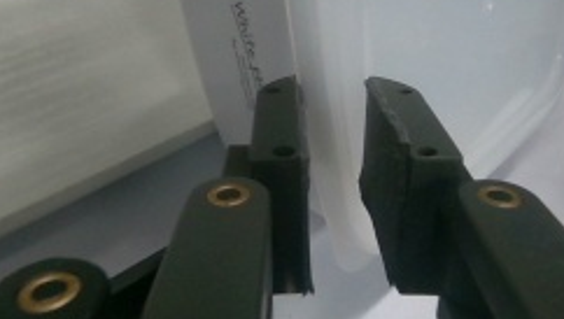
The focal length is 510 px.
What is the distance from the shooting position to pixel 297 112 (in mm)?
90

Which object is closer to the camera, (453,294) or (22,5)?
(453,294)

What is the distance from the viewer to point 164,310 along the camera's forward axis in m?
0.054

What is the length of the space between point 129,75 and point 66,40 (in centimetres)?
2.3

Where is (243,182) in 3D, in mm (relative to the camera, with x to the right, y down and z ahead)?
(-6, 3, 75)

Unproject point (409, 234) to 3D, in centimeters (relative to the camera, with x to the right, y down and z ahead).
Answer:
(2.0, 1.2, 8.1)

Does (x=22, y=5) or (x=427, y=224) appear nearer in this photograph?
(x=427, y=224)

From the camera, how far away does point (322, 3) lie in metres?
0.092

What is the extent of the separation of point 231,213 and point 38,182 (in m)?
0.091

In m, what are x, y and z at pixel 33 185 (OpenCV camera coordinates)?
(-0.066, 0.007, 0.138)

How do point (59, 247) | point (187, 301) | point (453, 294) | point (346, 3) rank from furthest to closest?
point (59, 247)
point (346, 3)
point (453, 294)
point (187, 301)

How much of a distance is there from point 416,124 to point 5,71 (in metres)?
0.126

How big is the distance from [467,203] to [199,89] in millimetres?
116

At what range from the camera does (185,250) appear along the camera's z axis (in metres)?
0.062

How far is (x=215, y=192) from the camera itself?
0.074 meters

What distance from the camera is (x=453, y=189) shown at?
7.7cm

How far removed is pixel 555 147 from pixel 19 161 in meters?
0.216

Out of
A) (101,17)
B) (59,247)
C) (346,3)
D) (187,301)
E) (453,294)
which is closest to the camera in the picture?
(187,301)

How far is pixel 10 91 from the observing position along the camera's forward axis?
149 mm

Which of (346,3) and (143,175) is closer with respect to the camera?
(346,3)

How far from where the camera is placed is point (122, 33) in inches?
6.75

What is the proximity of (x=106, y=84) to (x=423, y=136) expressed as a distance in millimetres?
112

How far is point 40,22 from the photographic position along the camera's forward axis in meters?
0.164
